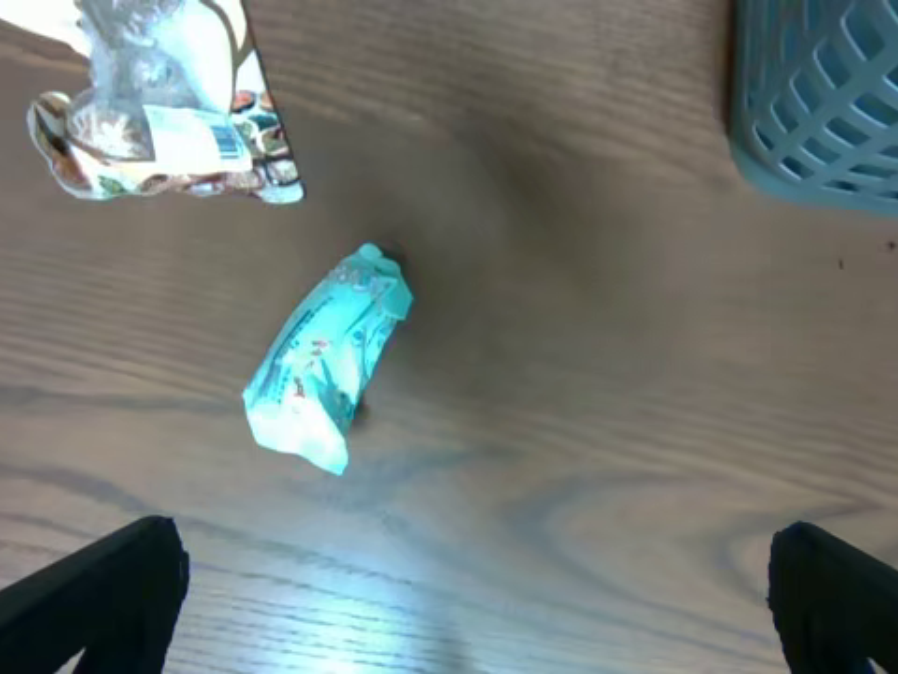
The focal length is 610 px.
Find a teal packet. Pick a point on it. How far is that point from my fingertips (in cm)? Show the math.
Where the fingertips would meet: at (469, 553), depth: about 9.5 cm
Teal packet: at (311, 377), depth: about 29.0 cm
Forward = object depth - fingertip depth = 29.0 - 9.5 = 19.5 cm
Right of the fingertips: about -7.7 cm
Down from the fingertips: about -1.5 cm
Straight-line distance = sqrt(forward^2 + right^2 + down^2) = sqrt(19.5^2 + (-7.7)^2 + (-1.5)^2) = 21.0 cm
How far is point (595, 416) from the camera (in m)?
0.35
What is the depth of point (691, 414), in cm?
35.7
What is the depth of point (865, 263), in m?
0.39
